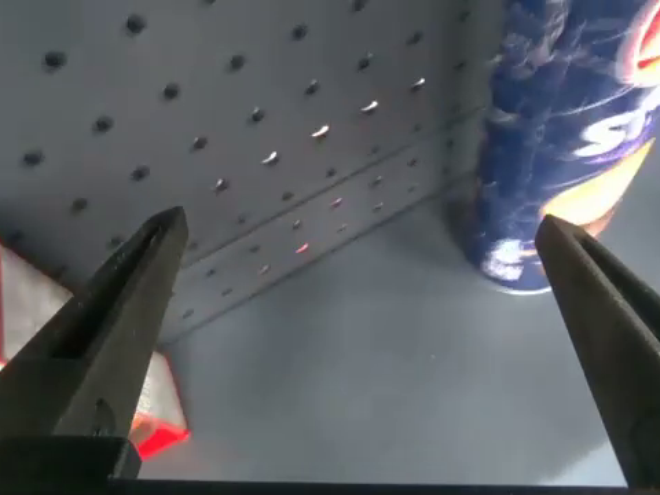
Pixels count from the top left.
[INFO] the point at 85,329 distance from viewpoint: 0.089 meters
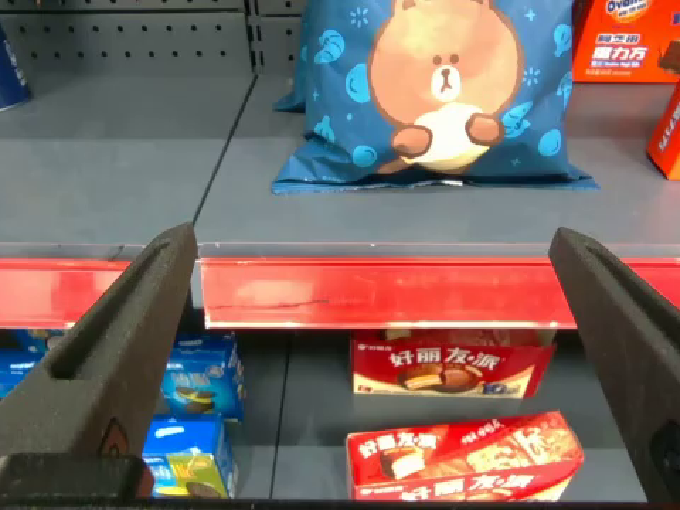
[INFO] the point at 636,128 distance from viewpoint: 0.373 meters
